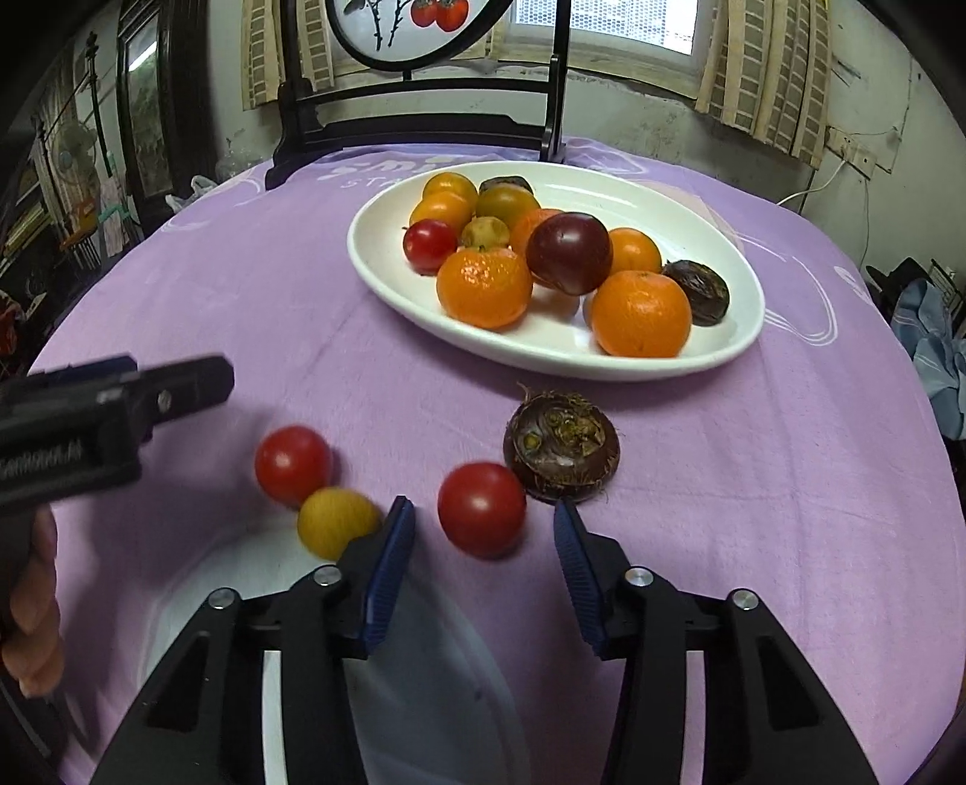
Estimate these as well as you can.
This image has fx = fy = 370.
Seen from the camera, in which direction would pushing the orange located at column 642, row 311 sideways never bring it nearer to the cherry tomato located at column 427, row 241: right or left? right
If the orange located at column 642, row 311 and the cherry tomato located at column 427, row 241 traded places in a tray, with the orange located at column 642, row 311 moving to where the cherry tomato located at column 427, row 241 is, which way in the image would the orange located at column 642, row 311 move, left or right? left
